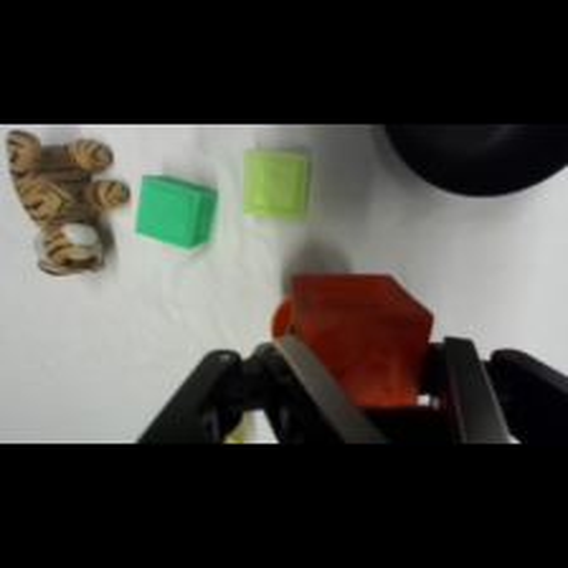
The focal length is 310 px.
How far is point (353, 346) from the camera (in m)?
0.120
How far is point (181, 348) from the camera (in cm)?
37.9
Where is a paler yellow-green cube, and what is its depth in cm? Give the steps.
Pixel: (277, 183)
Opposite edges: (245, 182), (308, 187)
Size in pixels = sqrt((308 - 245)^2 + (187 - 182)^2) = 63 px
True size ≈ 5.6 cm
Depth = focal length * true size / size in pixels = 310 * 5.6 / 63 = 27.6 cm
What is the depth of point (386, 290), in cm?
14.3
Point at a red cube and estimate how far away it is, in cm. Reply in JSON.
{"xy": [361, 333], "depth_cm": 11.9}
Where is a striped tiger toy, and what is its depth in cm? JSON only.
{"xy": [64, 196], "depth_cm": 26.7}
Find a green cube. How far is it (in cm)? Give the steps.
Pixel: (176, 211)
Opposite edges: (167, 241), (182, 182)
Size in pixels = sqrt((182 - 167)^2 + (241 - 182)^2) = 61 px
True size ≈ 5.6 cm
Depth = focal length * true size / size in pixels = 310 * 5.6 / 61 = 28.5 cm
